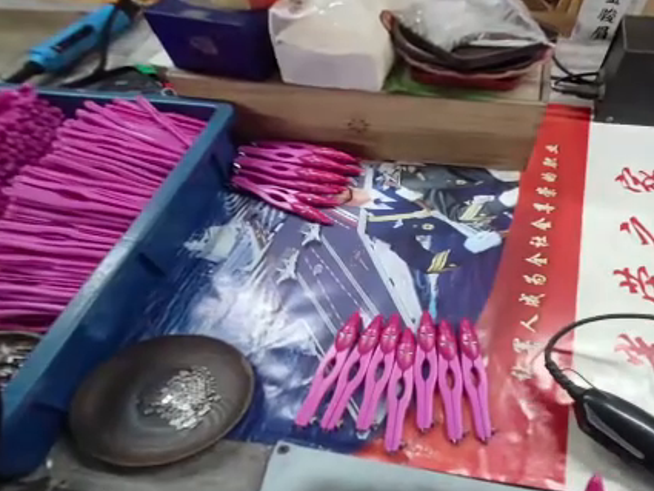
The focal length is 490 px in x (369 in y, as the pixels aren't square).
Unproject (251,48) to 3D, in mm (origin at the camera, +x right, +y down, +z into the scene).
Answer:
(-54, -208, 446)

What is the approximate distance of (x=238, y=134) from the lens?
0.538m

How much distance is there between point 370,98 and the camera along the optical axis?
0.467 m

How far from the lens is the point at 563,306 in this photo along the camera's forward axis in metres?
0.361

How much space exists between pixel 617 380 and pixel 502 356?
3.46 inches

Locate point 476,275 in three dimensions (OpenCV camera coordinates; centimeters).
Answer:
(12.8, 3.4, 39.8)

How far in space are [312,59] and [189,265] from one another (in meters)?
0.248

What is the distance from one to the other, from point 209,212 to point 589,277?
0.359m

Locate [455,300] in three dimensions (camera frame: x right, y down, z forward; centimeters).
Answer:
(10.5, 5.9, 38.2)

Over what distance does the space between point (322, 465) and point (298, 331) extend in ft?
0.431

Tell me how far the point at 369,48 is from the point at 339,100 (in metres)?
0.071

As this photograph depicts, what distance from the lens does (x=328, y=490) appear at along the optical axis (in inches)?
11.36

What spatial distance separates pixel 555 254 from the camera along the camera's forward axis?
1.314 feet

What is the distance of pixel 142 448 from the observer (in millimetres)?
335

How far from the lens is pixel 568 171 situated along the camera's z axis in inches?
18.51

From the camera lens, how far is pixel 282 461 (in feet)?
1.017

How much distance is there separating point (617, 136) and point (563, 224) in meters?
0.179

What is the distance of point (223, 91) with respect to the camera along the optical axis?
0.498 m
